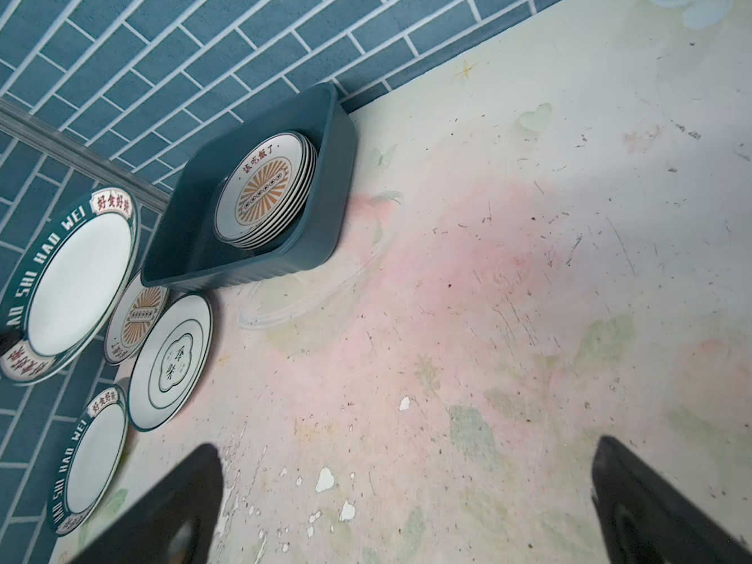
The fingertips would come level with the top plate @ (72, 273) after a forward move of 28 centimeters.
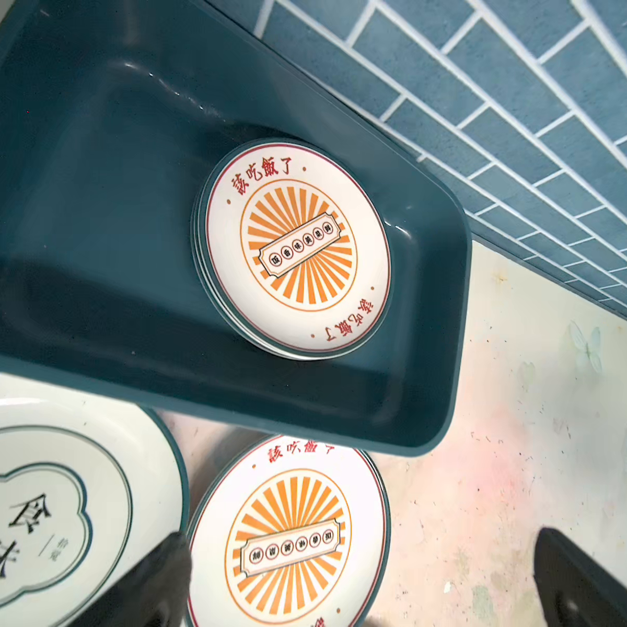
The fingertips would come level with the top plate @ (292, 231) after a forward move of 25 centimeters.
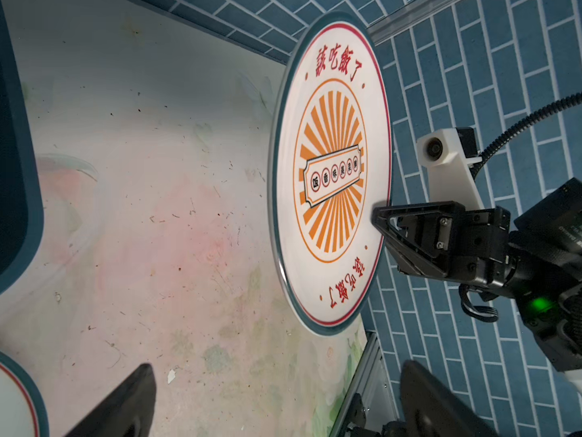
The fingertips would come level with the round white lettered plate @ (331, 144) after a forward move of 12 centimeters.
